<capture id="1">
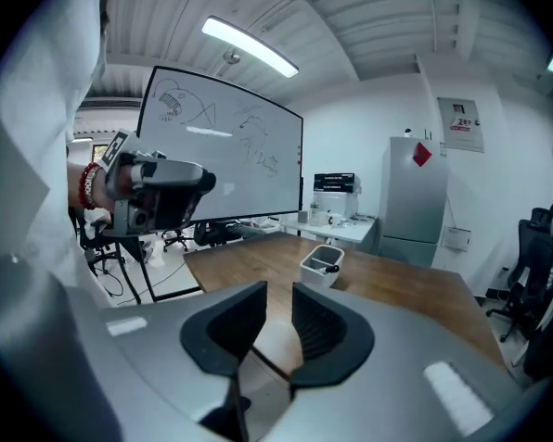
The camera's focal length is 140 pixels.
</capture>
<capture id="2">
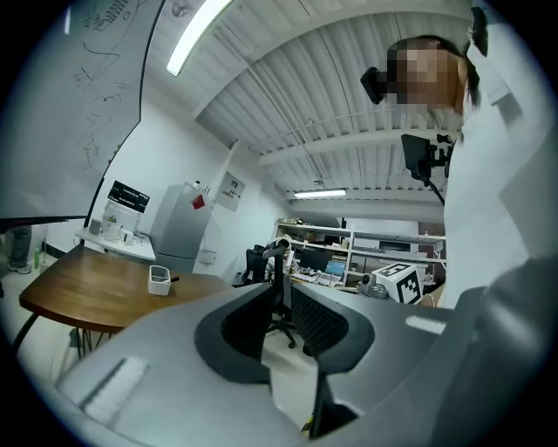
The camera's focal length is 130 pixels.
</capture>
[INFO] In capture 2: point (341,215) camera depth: 3.489 m.
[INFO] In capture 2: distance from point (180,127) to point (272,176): 2.416 m.
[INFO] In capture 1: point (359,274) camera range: 0.424 m.
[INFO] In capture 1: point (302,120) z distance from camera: 1.133 m.
